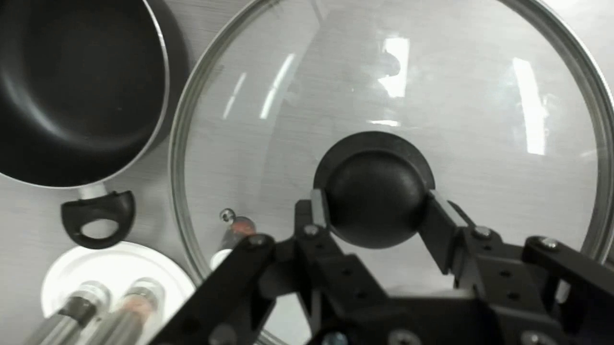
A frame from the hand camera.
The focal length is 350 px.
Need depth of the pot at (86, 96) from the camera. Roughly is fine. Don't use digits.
forty-three centimetres
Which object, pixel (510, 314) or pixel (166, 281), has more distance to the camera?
pixel (166, 281)
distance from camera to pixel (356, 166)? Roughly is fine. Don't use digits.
fifteen centimetres
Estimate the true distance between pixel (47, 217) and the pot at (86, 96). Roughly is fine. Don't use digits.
nineteen centimetres
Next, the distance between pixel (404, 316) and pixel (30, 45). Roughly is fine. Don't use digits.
fifty-three centimetres
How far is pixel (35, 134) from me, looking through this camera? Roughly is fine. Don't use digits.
forty-two centimetres
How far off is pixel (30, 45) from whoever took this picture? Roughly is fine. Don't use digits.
forty-two centimetres
